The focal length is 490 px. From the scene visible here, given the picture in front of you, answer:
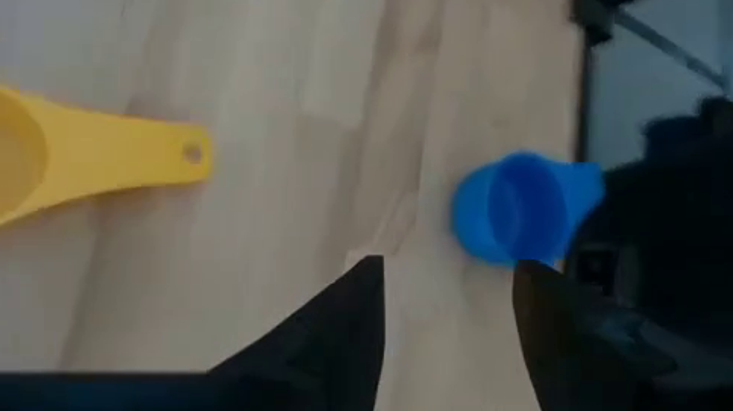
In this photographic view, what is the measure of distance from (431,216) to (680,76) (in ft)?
7.052

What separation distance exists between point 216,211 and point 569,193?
0.243m

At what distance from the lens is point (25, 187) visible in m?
0.234

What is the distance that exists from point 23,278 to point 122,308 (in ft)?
0.147

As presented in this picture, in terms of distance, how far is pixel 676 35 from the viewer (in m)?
1.999

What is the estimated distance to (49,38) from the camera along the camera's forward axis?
0.261 meters

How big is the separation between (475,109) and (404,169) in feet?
0.270

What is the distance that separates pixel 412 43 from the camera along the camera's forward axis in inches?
13.99

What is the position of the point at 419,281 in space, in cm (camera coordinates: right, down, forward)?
(3.7, 5.2, 34.0)

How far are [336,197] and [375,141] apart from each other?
0.049m

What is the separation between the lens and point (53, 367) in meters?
0.250

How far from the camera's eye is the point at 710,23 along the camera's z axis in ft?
7.062

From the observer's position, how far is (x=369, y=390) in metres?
0.089

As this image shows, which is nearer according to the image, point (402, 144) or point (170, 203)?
point (170, 203)

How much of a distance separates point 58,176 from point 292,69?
0.473ft

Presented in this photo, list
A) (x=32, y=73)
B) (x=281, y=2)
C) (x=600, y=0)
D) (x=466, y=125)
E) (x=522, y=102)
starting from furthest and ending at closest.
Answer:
1. (x=600, y=0)
2. (x=522, y=102)
3. (x=466, y=125)
4. (x=281, y=2)
5. (x=32, y=73)

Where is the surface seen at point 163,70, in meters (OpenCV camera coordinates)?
(-0.113, -0.075, 0.283)

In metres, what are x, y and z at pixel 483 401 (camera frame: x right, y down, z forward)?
(0.085, 0.143, 0.353)

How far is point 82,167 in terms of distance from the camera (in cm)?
23.3

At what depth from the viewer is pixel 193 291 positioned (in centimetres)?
27.9

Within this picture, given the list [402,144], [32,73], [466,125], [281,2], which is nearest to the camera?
[32,73]

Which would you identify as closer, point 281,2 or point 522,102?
point 281,2

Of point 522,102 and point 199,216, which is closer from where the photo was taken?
point 199,216
